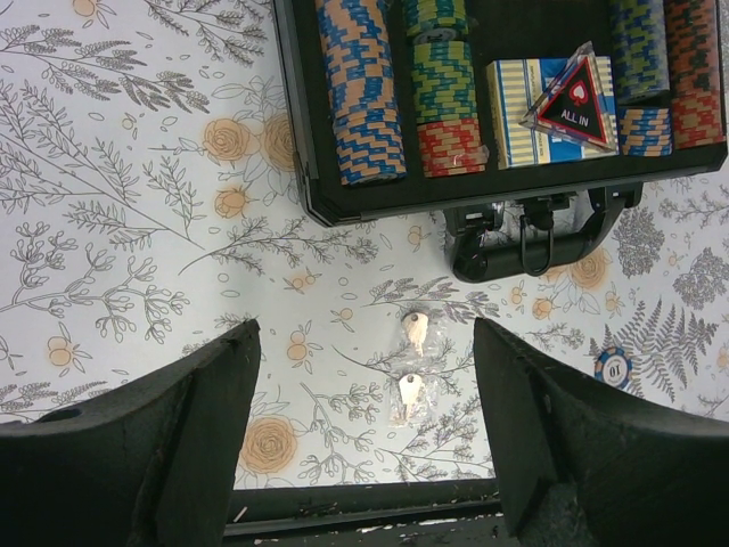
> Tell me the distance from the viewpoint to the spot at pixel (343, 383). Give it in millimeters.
313 millimeters.
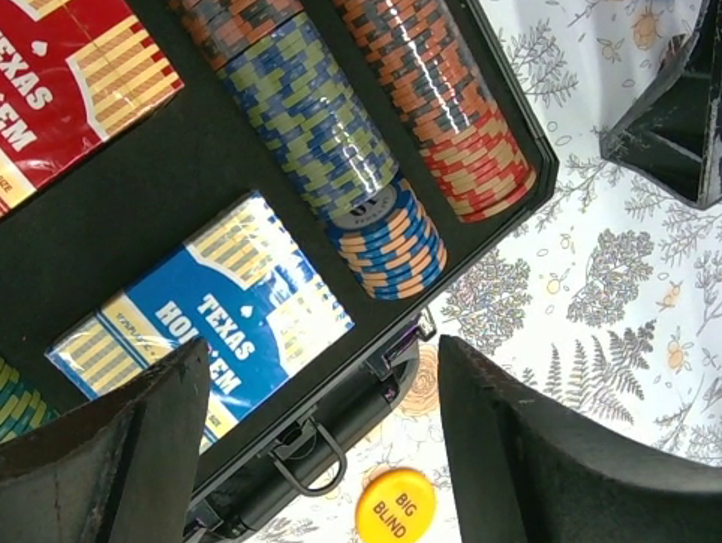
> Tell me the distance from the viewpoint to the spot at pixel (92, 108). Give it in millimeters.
180 millimeters.
